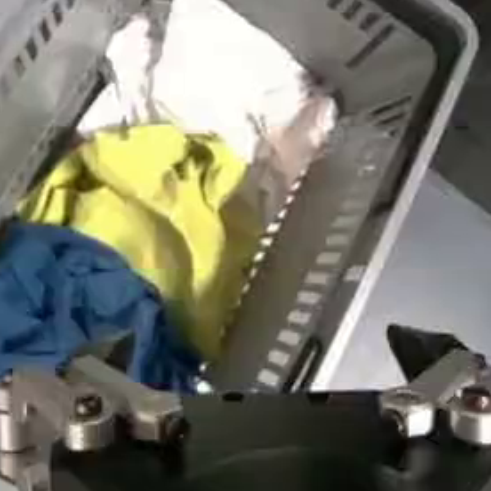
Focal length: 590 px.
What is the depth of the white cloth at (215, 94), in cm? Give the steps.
Real size ~ 22.5 cm
Edge pixels: (108, 44), (321, 144)
Size in pixels = sqrt((321 - 108)**2 + (144 - 44)**2) = 235 px
Distance = focal length * real size / size in pixels = 590 * 22.5 / 235 = 56.5 cm
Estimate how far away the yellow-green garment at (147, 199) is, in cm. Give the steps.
Real size ~ 18.2 cm
Edge pixels: (78, 146), (245, 274)
Size in pixels = sqrt((245 - 78)**2 + (274 - 146)**2) = 210 px
Distance = focal length * real size / size in pixels = 590 * 18.2 / 210 = 51.1 cm
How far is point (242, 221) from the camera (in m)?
0.540
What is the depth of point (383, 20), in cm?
46.1
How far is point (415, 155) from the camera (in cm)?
41.1
